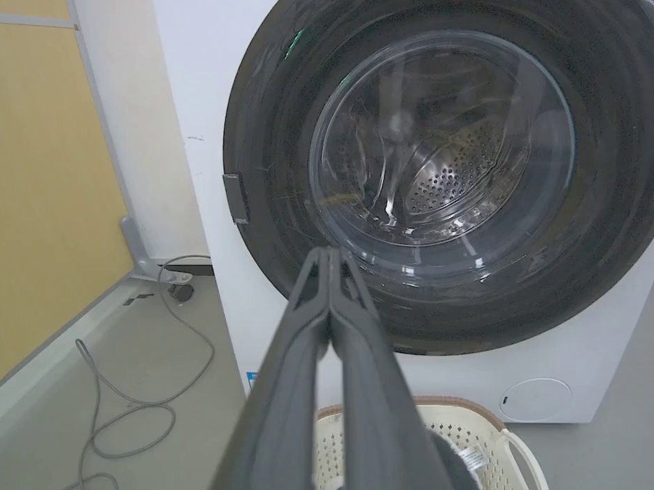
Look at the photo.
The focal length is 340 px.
### depth from camera for the door at (620, 202)
Measure in centimetres.
35.5

### From the camera, how far is the surface at (504, 245) in centimetres?
45.0

### What is the true 3D distance from the door at (620, 202) to the surface at (180, 163) in centimetres?
102.2

### Give me the range from the camera to the surface at (180, 163). Measure in centimetres.
101.4

